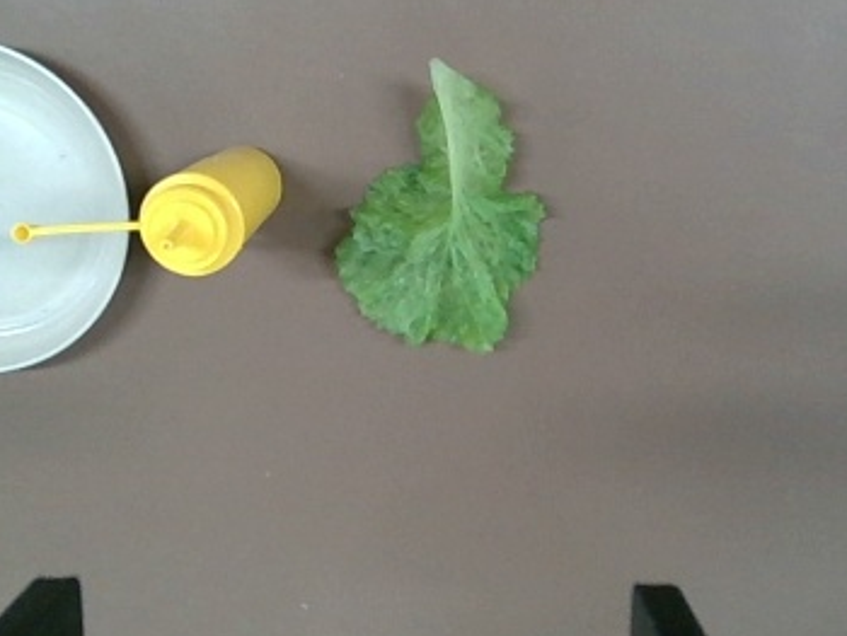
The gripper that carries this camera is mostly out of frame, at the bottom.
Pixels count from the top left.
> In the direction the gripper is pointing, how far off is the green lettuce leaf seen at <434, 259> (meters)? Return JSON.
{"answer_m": 0.391}
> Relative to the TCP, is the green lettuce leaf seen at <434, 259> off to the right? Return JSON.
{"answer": true}
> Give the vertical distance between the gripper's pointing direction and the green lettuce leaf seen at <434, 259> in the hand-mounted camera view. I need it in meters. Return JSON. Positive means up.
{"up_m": 0.018}
